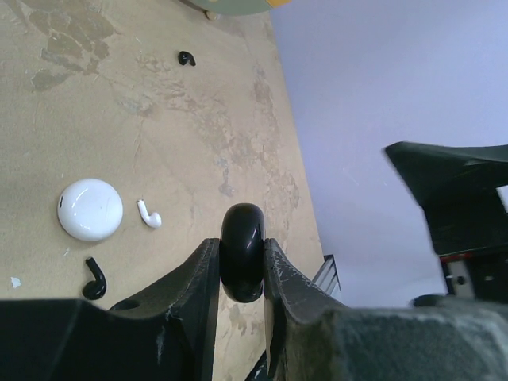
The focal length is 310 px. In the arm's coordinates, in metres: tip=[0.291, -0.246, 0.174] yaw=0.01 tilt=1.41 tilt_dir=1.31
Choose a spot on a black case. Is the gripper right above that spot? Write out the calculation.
Black case: pixel (240, 230)
Spot straight below the gripper: (55, 273)
Offset right in the image ~ -0.010 m (as if seen from straight overhead; perspective puts the point's pixel right of the landing spot)
Offset up in the image ~ 0.003 m
Image right, in the arm's axes = (cos(yaw), sin(yaw)) = (cos(0.01), sin(0.01)) = (1.000, 0.010)
Image up, in the arm's axes = (-sin(yaw), cos(yaw)) = (-0.010, 1.000)
Move = offset right * image right + offset up * image up = -0.010 * (1.000, 0.010) + 0.003 * (-0.010, 1.000) = (-0.010, 0.003) m
Target = tip + move = (0.291, -0.246) + (-0.010, 0.003) = (0.281, -0.243) m
Length of the move = sqrt((-0.010)**2 + 0.003**2) = 0.010 m
Lined up (within 0.02 m)? 0.010 < 0.02, so yes
